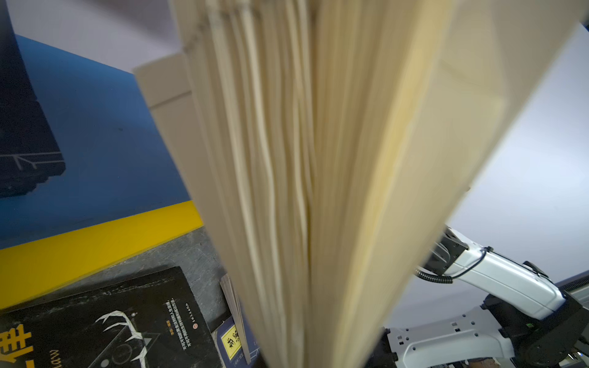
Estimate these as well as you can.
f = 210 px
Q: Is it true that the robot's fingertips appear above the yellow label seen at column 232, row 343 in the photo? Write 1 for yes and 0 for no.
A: 1
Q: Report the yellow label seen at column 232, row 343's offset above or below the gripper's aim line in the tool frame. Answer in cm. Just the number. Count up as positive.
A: -24.8
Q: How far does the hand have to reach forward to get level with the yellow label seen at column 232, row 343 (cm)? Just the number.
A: 11.3
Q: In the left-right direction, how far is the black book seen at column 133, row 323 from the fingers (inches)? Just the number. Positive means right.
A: -7.4
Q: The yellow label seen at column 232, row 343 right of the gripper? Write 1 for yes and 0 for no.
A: 0
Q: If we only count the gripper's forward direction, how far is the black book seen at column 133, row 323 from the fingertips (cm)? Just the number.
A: 8.5
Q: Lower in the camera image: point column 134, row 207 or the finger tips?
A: the finger tips
